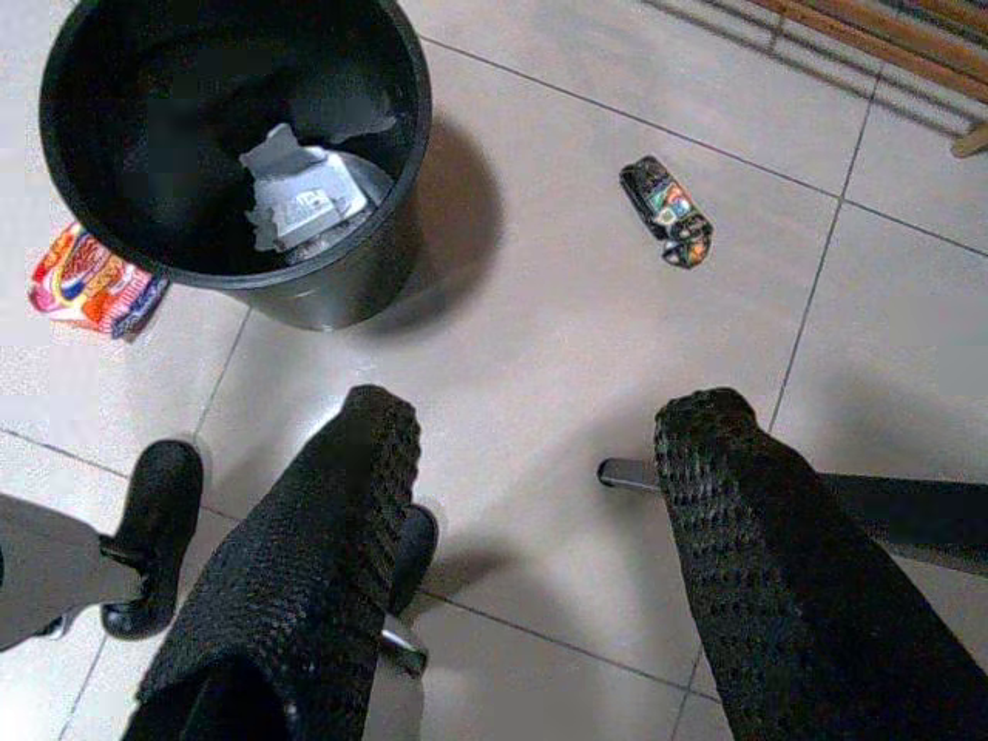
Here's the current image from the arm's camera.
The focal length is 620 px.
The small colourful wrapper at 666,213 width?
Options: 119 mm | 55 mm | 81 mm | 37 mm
55 mm
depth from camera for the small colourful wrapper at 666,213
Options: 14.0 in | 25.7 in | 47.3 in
25.7 in
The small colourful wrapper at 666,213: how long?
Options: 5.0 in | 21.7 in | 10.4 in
5.0 in
